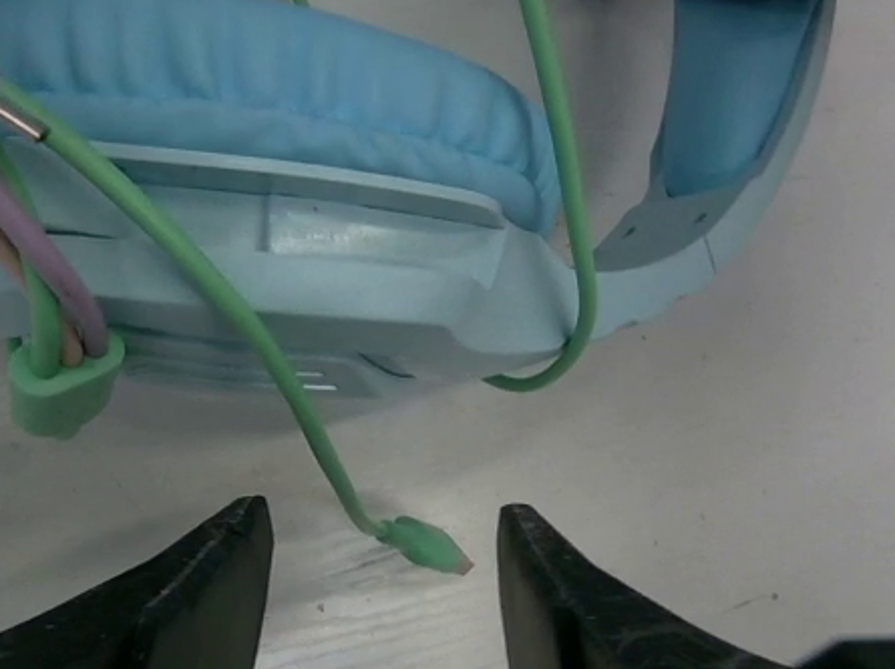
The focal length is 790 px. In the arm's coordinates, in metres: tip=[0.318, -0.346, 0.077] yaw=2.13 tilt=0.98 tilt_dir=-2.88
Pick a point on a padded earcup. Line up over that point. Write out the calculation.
Padded earcup: pixel (149, 63)
Spot straight below the gripper: (301, 504)
Offset right in the image ≈ -0.045 m
Offset up in the image ≈ 0.061 m
Image right, in the arm's axes = (cos(yaw), sin(yaw)) = (cos(2.13), sin(2.13)) = (-0.531, 0.848)
Image up, in the arm's axes = (-sin(yaw), cos(yaw)) = (-0.848, -0.531)
Move = offset right * image right + offset up * image up = -0.045 * (-0.531, 0.848) + 0.061 * (-0.848, -0.531) = (-0.028, -0.071) m
Goal = tip + move = (0.318, -0.346) + (-0.028, -0.071) = (0.290, -0.417) m
Distance to move = sqrt((-0.028)^2 + (-0.071)^2) = 0.076 m
Lined up already (within 0.02 m)? 0.076 >= 0.02, so no
